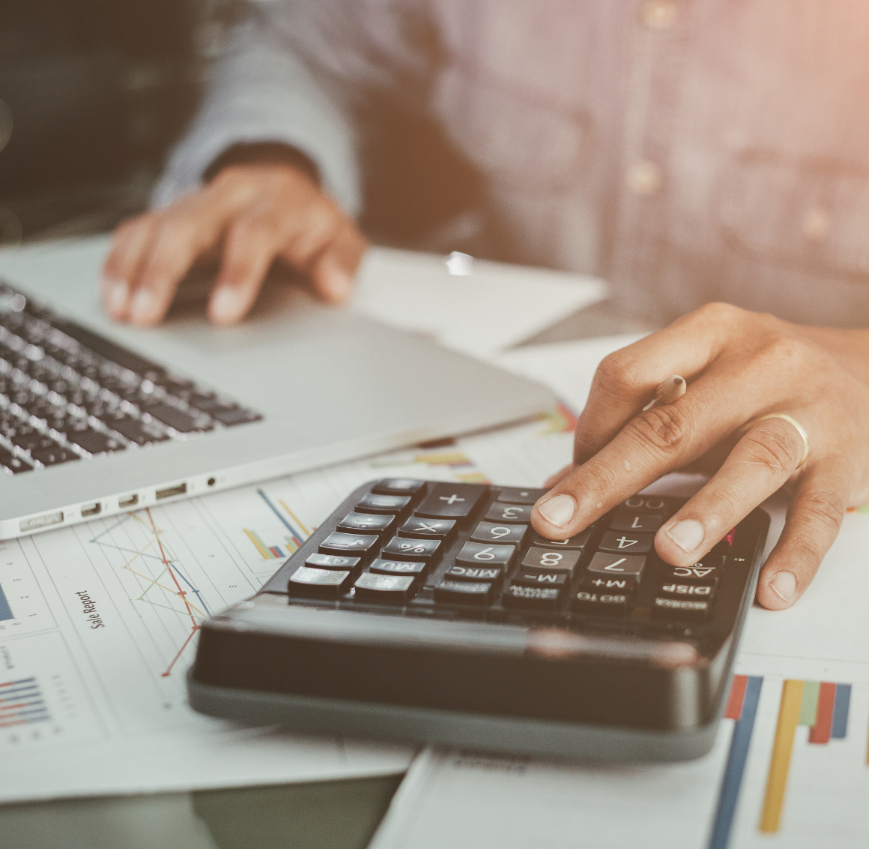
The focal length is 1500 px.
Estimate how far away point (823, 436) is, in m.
0.518
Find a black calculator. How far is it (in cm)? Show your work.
Location: (488, 630)
Opposite edges: (201, 634), (739, 625)
Span in pixels = √((739 - 201)² + (634 - 625)²) = 538 px
Physical span ≈ 14.4 cm
Depth = focal length · physical span / span in pixels = 1500 · 14.4 / 538 = 40.1 cm
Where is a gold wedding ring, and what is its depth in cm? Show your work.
Location: (798, 430)
Opposite edges: (773, 412), (808, 455)
Span in pixels = √((808 - 773)² + (455 - 412)²) = 55 px
Physical span ≈ 1.9 cm
Depth = focal length · physical span / span in pixels = 1500 · 1.9 / 55 = 51.8 cm
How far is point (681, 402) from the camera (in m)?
0.506
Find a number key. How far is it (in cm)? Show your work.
Location: (551, 559)
Opposite edges: (523, 559), (579, 560)
Span in pixels = √((579 - 523)² + (560 - 559)²) = 56 px
Physical span ≈ 1.6 cm
Depth = focal length · physical span / span in pixels = 1500 · 1.6 / 56 = 42.9 cm
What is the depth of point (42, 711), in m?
0.417
